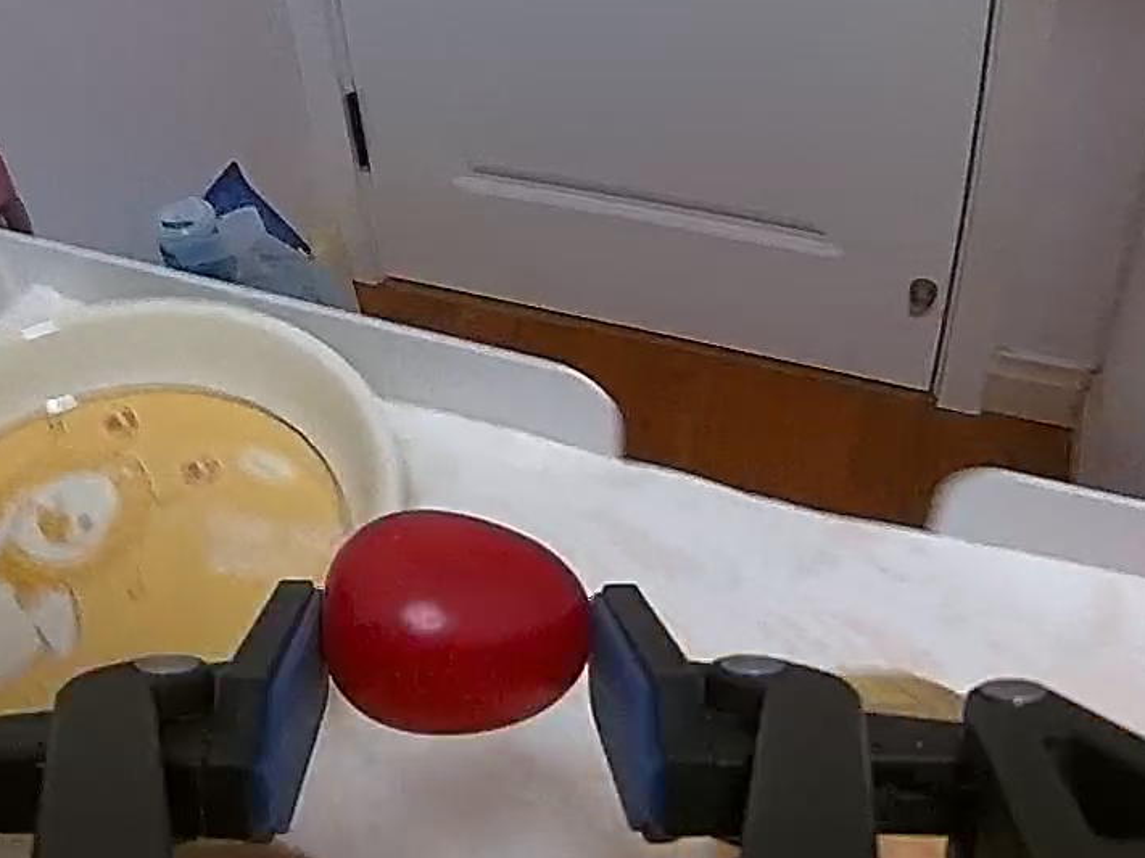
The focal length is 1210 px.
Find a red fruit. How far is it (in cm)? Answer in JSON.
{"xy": [454, 628], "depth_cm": 13.2}
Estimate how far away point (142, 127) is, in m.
1.285
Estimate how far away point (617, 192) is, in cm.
145.4
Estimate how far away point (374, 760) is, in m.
0.323
